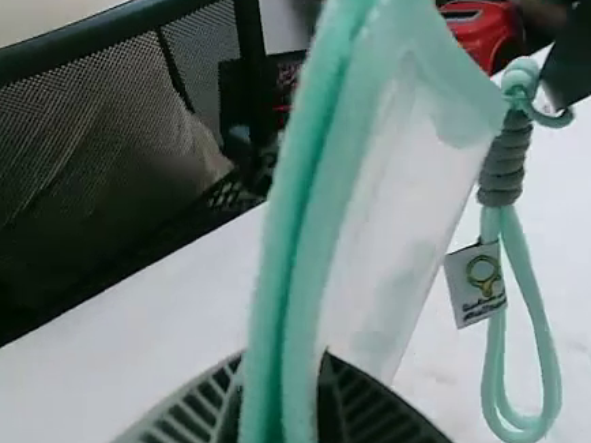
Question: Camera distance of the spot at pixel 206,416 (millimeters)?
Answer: 103 mm

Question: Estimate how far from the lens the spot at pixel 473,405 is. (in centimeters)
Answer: 35.6 cm

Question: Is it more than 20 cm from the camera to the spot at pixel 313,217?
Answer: no

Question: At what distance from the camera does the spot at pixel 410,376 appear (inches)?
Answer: 15.1 in

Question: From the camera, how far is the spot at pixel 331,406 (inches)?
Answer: 4.1 in

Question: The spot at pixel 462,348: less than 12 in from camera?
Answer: no

